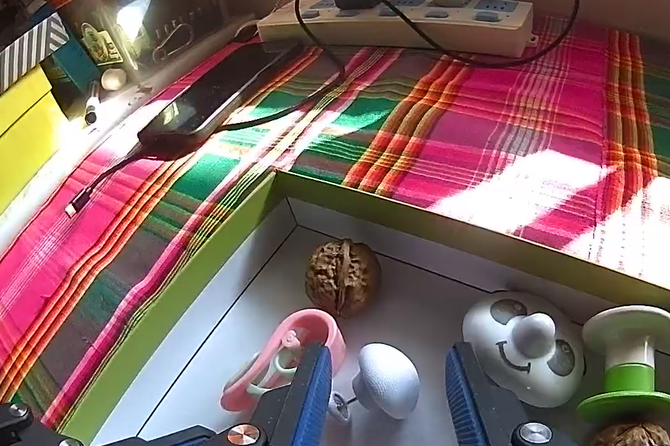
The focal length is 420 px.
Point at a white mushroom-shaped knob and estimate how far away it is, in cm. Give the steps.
Pixel: (388, 384)
Endpoints: (359, 369), (419, 392)
Size in pixels = √((419 - 359)² + (392 - 369)²) = 64 px
True size ≈ 2.0 cm
Distance = focal length · true size / size in pixels = 420 · 2.0 / 64 = 13.1 cm
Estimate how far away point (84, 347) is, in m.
0.172
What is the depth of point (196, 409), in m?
0.143
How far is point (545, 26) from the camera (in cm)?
32.0
